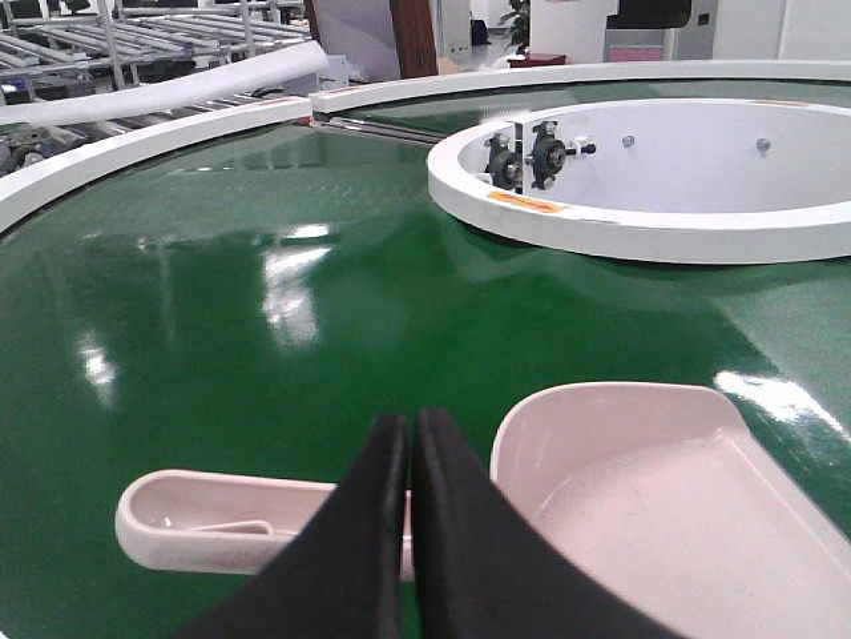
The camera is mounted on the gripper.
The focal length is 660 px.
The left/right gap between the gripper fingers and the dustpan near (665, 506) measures 12.5 centimeters to the right.
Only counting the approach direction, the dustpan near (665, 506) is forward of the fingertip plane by 15.2 centimeters.
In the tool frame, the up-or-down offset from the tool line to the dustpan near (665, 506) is 14.0 centimeters down.
